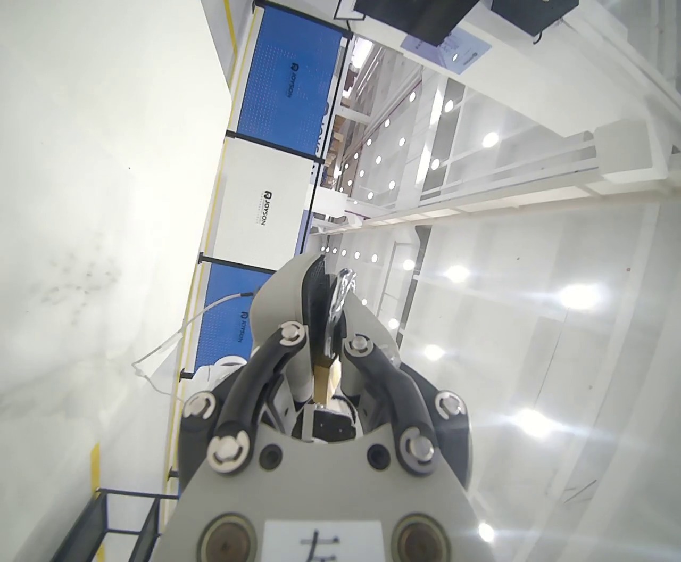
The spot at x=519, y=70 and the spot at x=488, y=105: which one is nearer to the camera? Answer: the spot at x=519, y=70
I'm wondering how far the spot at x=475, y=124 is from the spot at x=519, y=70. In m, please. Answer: 1.59 m
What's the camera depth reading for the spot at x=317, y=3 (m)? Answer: 2.41 m
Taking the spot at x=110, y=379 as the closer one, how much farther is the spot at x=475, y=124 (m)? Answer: 3.78 m
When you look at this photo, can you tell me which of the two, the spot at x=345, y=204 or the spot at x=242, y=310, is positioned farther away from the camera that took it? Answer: the spot at x=345, y=204
